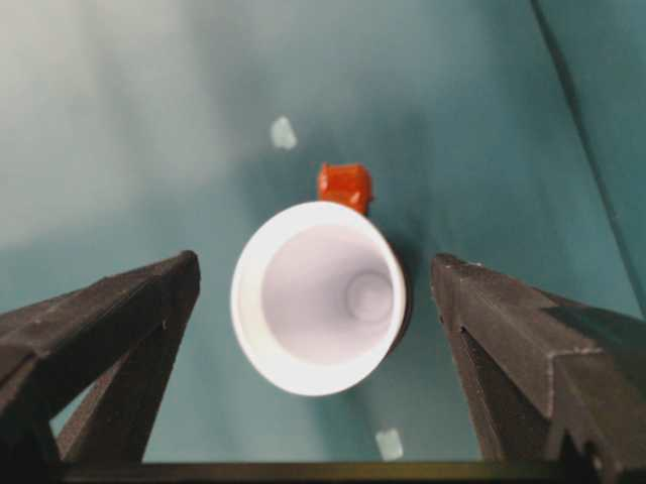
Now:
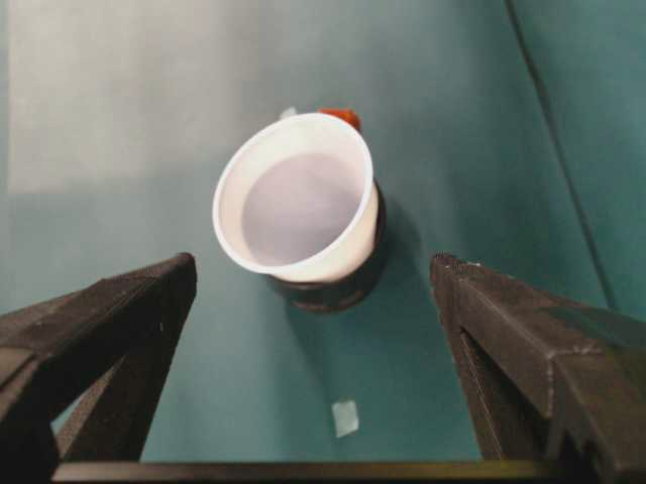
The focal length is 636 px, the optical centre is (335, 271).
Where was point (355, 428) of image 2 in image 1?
[400, 454]
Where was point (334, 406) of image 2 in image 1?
[377, 436]
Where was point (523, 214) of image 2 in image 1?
[546, 219]
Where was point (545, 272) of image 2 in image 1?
[571, 281]
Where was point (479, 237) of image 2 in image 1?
[502, 250]
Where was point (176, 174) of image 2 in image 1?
[172, 211]
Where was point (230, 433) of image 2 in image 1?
hidden
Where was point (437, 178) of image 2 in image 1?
[452, 187]
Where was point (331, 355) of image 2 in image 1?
[367, 388]
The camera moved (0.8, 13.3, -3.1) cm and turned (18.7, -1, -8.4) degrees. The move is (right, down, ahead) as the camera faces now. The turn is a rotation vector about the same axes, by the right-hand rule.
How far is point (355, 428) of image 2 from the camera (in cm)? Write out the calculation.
Same point in image 1: (400, 454)
Lens distortion: small
Without the rotation = (400, 454) rotated by (-18.7, 1, 8.4) degrees = (374, 723)
Shift in y = 723 - 428 = 295 px
Pixels from centre = 723 - 271 = 452 px
Depth = (focal length · move down - pixels from centre · move ahead) / shift = (636 · 13.3 - 452 · (-3.1)) / 295 = (8458.8 - (-1401.2)) / 295 = 9860 / 295 = 33.4 cm
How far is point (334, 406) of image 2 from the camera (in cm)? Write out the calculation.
Same point in image 1: (377, 436)
Lens distortion: small
Without the rotation = (377, 436) rotated by (-18.7, 1, 8.4) degrees = (350, 694)
Shift in y = 694 - 406 = 288 px
Pixels from centre = 694 - 271 = 423 px
Depth = (focal length · move down - pixels from centre · move ahead) / shift = (636 · 13.3 - 423 · (-3.1)) / 288 = (8458.8 - (-1311.3)) / 288 = 9770.1 / 288 = 33.9 cm
